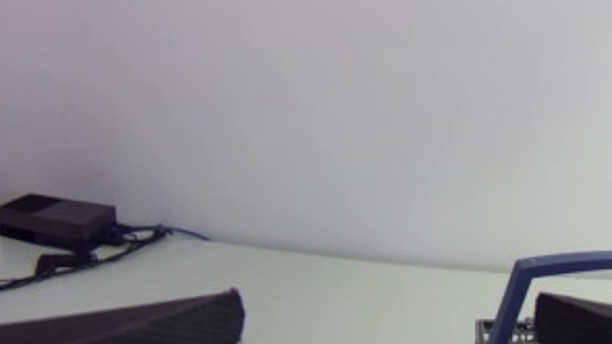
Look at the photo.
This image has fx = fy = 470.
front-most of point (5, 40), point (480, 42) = Point (480, 42)
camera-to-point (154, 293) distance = 0.650 meters
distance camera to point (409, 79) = 0.728 meters
